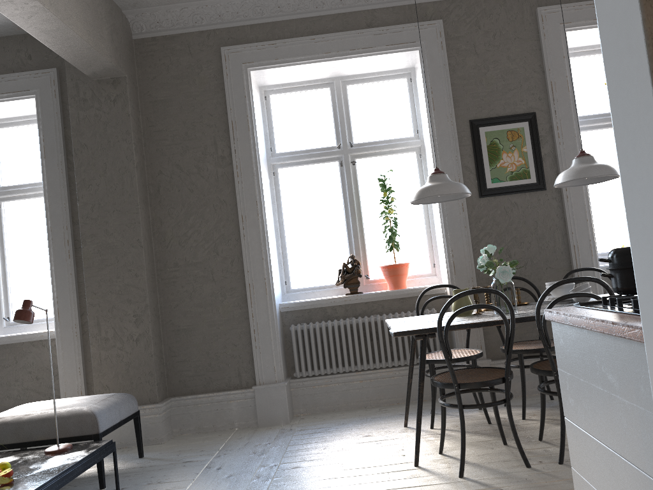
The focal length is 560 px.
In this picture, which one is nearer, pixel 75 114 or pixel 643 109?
pixel 643 109

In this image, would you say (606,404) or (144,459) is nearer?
(606,404)

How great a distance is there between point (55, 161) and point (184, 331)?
5.56 feet

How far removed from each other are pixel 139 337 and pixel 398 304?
200 cm

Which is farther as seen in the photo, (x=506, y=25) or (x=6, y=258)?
(x=6, y=258)

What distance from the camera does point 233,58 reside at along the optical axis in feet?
14.7

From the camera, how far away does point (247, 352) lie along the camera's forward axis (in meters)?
4.37

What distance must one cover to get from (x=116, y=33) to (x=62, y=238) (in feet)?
5.33

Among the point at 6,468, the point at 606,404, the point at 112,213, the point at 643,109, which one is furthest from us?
the point at 112,213

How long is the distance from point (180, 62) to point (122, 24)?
489 mm

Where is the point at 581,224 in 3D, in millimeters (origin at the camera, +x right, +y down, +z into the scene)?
(1766, -159, 4331)

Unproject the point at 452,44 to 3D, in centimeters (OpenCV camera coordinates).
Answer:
(80, -159, 446)

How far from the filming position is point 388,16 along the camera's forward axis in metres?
4.49

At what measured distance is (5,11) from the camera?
3.22 metres

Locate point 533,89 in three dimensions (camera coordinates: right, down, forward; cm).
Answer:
(143, -122, 443)

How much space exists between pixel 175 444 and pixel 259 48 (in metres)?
3.07

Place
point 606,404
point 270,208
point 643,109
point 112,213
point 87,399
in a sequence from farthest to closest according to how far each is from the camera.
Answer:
point 270,208, point 112,213, point 87,399, point 606,404, point 643,109

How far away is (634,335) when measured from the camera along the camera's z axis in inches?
50.7

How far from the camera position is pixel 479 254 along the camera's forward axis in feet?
14.3

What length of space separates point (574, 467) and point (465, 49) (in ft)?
11.4

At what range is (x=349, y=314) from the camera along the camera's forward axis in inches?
180

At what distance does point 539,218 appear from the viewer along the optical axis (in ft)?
14.3

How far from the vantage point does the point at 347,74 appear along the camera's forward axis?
4.82 m
